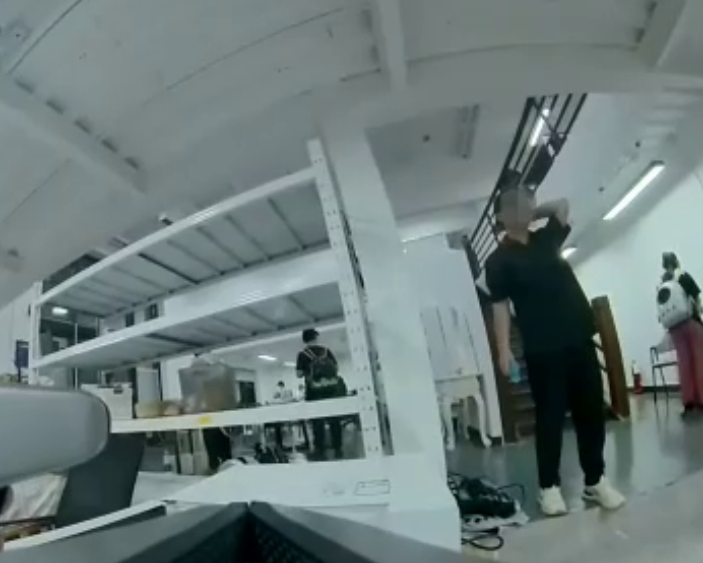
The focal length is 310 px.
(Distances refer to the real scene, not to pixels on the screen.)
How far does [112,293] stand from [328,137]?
1.59m

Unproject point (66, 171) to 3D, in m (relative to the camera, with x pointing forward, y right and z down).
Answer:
(1.658, -1.984, -0.957)

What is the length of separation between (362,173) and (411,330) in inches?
32.58

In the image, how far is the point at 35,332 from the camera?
1.23 meters

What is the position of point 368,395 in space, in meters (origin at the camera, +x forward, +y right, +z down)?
(0.870, 0.060, 0.326)

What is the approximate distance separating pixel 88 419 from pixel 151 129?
2323 mm

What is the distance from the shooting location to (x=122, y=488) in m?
0.63

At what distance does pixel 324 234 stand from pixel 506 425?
2.83 meters

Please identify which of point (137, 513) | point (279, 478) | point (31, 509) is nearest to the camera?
point (137, 513)

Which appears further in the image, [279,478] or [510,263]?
[510,263]

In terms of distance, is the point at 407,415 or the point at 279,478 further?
the point at 407,415

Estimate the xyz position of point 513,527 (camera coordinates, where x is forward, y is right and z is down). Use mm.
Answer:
(1146, 839, 1063)

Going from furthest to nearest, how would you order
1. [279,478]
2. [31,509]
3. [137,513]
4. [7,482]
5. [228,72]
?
1. [228,72]
2. [31,509]
3. [279,478]
4. [137,513]
5. [7,482]

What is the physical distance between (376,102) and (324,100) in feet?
1.07

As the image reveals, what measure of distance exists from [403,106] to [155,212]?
1.88m

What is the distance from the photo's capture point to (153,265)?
4.578 ft

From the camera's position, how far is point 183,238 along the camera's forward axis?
50.38 inches

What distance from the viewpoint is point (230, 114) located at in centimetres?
188.7

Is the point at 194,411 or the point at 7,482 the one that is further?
the point at 194,411

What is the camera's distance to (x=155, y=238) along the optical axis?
120.6cm

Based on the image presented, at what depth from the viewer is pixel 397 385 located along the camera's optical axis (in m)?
1.25

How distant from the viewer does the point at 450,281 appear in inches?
138.29

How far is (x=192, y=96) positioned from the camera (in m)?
1.66
